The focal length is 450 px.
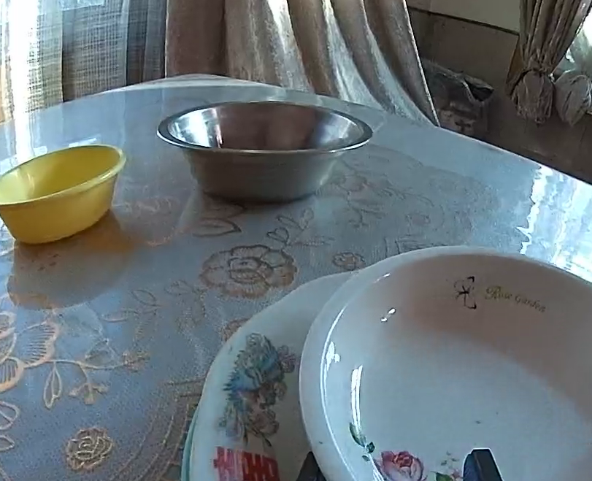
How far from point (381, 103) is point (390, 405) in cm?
144.6

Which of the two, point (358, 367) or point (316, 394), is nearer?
point (316, 394)

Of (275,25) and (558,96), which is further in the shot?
(558,96)

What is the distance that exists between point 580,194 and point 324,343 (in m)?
0.50

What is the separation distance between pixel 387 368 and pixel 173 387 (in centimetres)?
9.8

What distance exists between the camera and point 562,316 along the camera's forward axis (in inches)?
6.47

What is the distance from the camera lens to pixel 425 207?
0.37m

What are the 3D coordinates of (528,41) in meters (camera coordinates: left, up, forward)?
(-1.028, 1.032, 1.810)

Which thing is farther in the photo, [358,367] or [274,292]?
[274,292]

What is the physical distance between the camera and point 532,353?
16.2cm

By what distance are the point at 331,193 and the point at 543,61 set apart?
6.514 feet

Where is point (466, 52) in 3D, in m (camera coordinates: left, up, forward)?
(-0.856, 1.082, 2.204)

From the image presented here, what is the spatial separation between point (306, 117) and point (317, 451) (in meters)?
0.35

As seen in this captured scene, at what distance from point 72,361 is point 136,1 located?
3.574 ft

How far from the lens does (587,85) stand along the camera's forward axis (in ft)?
5.64

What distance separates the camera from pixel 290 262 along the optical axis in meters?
0.28

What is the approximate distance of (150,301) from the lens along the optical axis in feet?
0.79

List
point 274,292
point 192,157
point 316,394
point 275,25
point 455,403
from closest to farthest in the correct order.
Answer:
point 316,394, point 455,403, point 274,292, point 192,157, point 275,25

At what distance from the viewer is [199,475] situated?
0.348 ft

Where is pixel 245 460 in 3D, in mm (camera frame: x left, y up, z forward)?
(17, -61, 117)

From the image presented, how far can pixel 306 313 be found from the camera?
0.17 m

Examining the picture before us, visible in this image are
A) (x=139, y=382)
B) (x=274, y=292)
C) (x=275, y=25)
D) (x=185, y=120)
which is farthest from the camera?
(x=275, y=25)

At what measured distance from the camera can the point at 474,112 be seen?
81.57 inches
